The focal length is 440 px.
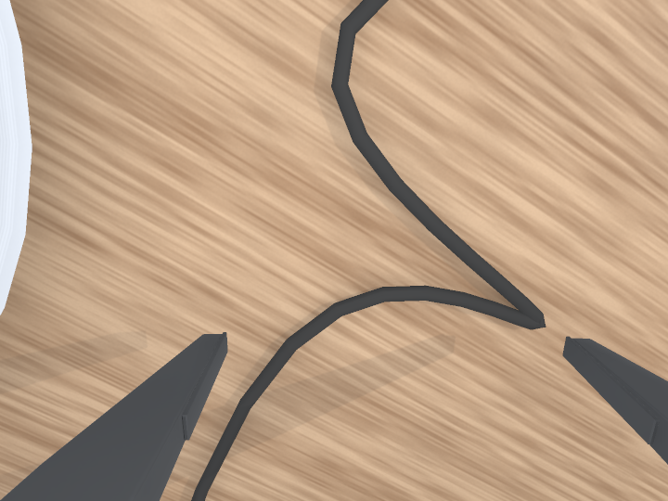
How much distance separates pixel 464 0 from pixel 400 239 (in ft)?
0.223

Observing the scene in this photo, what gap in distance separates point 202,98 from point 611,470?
19.5 centimetres

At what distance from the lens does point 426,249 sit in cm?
13.9

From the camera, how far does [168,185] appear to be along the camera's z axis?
13.1 centimetres

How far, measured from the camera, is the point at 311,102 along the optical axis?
125 mm

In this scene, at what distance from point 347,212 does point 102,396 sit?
0.347 ft

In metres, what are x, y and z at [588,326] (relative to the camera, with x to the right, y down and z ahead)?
(0.086, 0.025, 0.148)

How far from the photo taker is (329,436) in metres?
0.159

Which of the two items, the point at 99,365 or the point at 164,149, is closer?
the point at 164,149

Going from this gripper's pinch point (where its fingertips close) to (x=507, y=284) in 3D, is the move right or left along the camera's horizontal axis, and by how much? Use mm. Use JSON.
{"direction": "right", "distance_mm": 37}

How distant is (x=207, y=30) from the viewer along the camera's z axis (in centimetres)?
11.8

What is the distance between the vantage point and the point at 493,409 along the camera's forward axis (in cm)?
15.7

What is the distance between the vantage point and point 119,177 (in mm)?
130

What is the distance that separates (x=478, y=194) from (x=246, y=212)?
0.071 meters

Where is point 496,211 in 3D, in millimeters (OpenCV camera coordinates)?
(50, -12, 135)

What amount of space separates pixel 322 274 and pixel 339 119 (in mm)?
48

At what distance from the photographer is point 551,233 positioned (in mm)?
138

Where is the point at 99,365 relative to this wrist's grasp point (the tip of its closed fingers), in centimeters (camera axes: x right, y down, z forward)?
(-9.6, 1.2, 2.4)

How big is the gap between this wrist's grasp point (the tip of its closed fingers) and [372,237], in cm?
3.4

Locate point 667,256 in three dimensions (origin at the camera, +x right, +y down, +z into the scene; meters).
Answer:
(0.107, 0.002, 0.141)

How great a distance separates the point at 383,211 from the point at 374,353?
0.049 meters

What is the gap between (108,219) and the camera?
0.133 m

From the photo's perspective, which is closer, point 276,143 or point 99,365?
point 276,143
